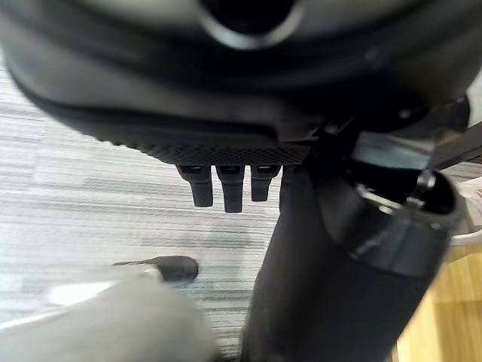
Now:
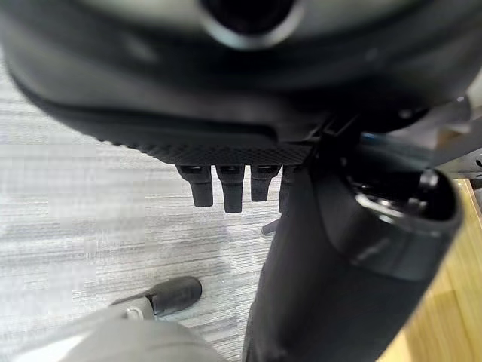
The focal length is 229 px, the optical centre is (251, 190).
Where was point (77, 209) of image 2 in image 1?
[133, 168]
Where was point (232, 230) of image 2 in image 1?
[266, 212]
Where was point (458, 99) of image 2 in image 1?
on the gripper
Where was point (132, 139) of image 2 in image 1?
on the gripper
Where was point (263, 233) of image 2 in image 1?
hidden
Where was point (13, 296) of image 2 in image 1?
[69, 233]
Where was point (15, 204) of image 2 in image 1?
[84, 155]
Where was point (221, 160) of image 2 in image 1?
on the gripper
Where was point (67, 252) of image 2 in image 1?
[120, 204]
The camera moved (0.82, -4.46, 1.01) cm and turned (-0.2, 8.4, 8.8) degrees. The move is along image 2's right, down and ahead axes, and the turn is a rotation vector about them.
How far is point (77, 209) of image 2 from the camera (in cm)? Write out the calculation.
Same point in image 1: (133, 168)
Lens distortion: small
Corrected for the turn = (133, 168) rotated by (0.2, -8.4, -8.8) degrees = (84, 188)
Parallax in y = 188 − 209 = -21 px
Pixels from centre = 188 − 190 = -2 px
Depth = (focal length × move down − pixels from centre × move ahead) ÷ parallax = (229 × (-4.46) − (-2) × 1.01) ÷ (-21) = (-1021.34 − (-2.02)) ÷ (-21) = -1019.32 ÷ (-21) = 48.5 cm
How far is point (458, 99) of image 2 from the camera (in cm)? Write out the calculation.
Same point in image 1: it moves with the camera, so can't triangulate
Estimated depth ≈ 5.3 cm
